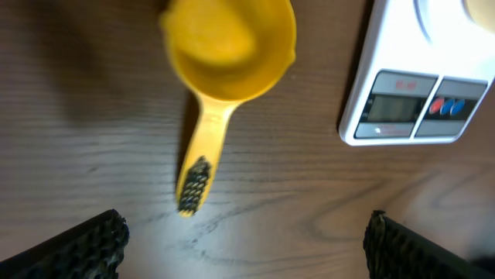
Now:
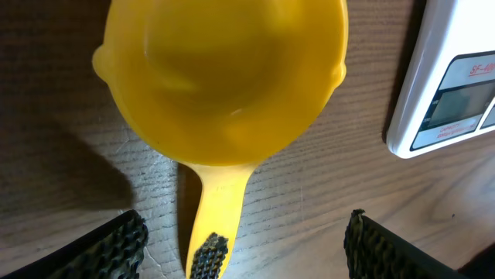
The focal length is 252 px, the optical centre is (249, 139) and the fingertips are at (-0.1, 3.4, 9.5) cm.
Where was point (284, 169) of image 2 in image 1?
[258, 133]
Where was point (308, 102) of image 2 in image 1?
[273, 69]
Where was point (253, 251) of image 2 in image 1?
[228, 196]
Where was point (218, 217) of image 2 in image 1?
[206, 142]
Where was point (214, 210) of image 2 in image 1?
[205, 134]
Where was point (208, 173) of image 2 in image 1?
[205, 102]
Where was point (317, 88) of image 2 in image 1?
[278, 65]
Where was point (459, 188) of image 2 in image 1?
[408, 196]
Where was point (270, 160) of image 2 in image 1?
[248, 123]
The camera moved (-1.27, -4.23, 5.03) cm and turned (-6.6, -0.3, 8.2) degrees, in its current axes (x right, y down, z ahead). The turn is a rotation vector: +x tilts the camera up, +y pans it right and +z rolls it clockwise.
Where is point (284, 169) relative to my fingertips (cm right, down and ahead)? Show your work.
In image 1: (258, 133)
Lens distortion: small
With the camera's turn undone = (258, 133) rotated by (6.6, 0.3, -8.2) degrees = (256, 103)
Shift in y = 103 − 169 = -66 px
Pixels from centre = 103 − 139 = -36 px
Depth = (focal length × move down − pixels from centre × move ahead) ÷ shift = (252 × (-4.23) − (-36) × 5.03) ÷ (-66) = (-1065.96 − (-181.08)) ÷ (-66) = -884.88 ÷ (-66) = 13.4 cm
Right of the camera = (x − centre x) × depth ÷ focal length = (284 − 249) × 13.4 ÷ 252 = 1.9 cm
Down from the camera = (y − centre y) × depth ÷ focal length = (169 − 139) × 13.4 ÷ 252 = 1.6 cm
From the fingertips = (right, down, depth) − fingertips = (1.9, 1.6, 13.4) − (-0.1, 3.4, 9.5) = (2.0, -1.8, 3.9) cm
Is that point where the fingertips would close? no
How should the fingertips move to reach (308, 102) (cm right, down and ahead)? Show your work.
In image 1: (273, 69)
Lens distortion: small
With the camera's turn undone = (273, 69) rotated by (6.6, 0.3, -8.2) degrees = (263, 34)
Shift in y = 34 − 102 = -68 px
Pixels from centre = 34 − 139 = -105 px
Depth = (focal length × move down − pixels from centre × move ahead) ÷ shift = (252 × (-4.23) − (-105) × 5.03) ÷ (-68) = (-1065.96 − (-528.15)) ÷ (-68) = -537.81 ÷ (-68) = 7.9 cm
Right of the camera = (x − centre x) × depth ÷ focal length = (308 − 249) × 7.9 ÷ 252 = 1.8 cm
Down from the camera = (y − centre y) × depth ÷ focal length = (102 − 139) × 7.9 ÷ 252 = -1.2 cm
From the fingertips = (right, down, depth) − fingertips = (1.8, -1.2, 7.9) − (-0.1, 3.4, 9.5) = (1.9, -4.6, -1.6) cm
Is that point where the fingertips would close? no
